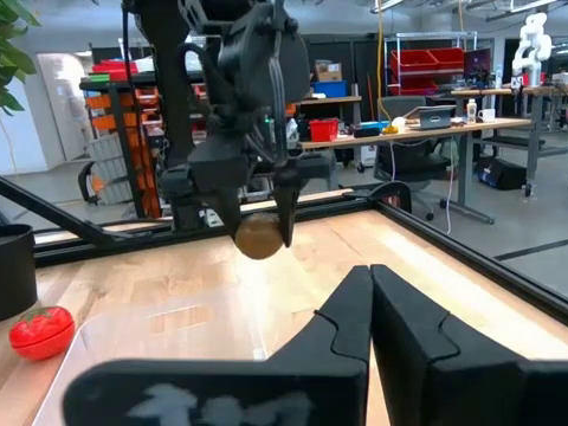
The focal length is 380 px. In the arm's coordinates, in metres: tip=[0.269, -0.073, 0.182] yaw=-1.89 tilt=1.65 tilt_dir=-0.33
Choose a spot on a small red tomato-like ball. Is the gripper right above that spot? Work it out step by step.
Small red tomato-like ball: at (40, 335)
Where the gripper would land: below the picture
Error right in the picture ≈ -0.313 m
Error up in the picture ≈ 0.230 m
Picture right, in the arm's axes = (cos(yaw), sin(yaw)) = (cos(-1.89), sin(-1.89)) = (-0.314, -0.949)
Picture up, in the arm's axes = (-sin(yaw), cos(yaw)) = (0.949, -0.314)
Move = error right · picture right + error up · picture up = -0.313 · (-0.314, -0.949) + 0.230 · (0.949, -0.314) = (0.317, 0.225) m
Target = tip + move = (0.269, -0.073) + (0.317, 0.225) = (0.586, 0.152) m
Length of the move = √(0.317² + 0.225²) = 0.389 m
Lined up (within 0.02 m)? 0.389 ≥ 0.02, so no
